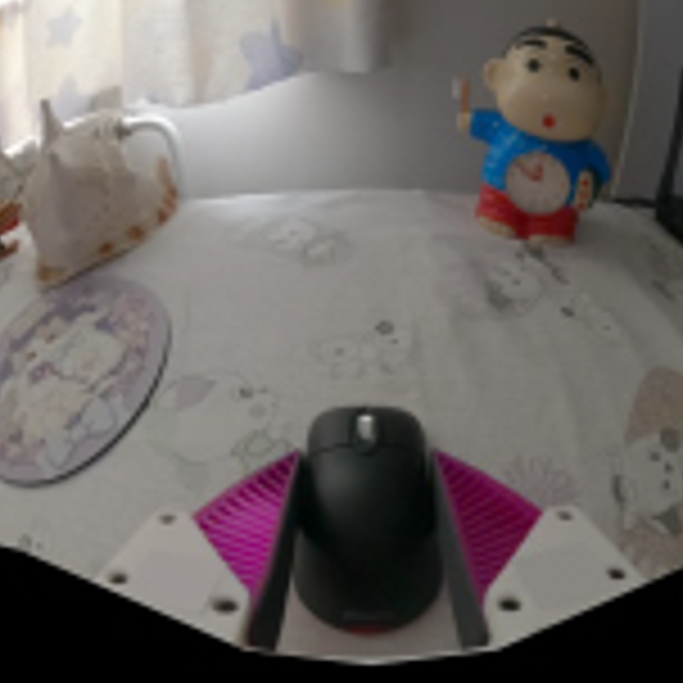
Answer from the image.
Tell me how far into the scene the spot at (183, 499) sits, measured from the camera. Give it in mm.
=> 195 mm from the camera.
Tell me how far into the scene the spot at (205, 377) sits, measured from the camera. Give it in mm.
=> 257 mm from the camera.
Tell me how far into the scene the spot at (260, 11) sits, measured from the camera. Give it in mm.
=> 393 mm from the camera.
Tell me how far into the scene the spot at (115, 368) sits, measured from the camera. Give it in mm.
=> 259 mm from the camera.
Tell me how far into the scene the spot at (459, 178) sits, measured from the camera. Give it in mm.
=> 643 mm from the camera.
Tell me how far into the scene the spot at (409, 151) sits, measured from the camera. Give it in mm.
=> 619 mm from the camera.
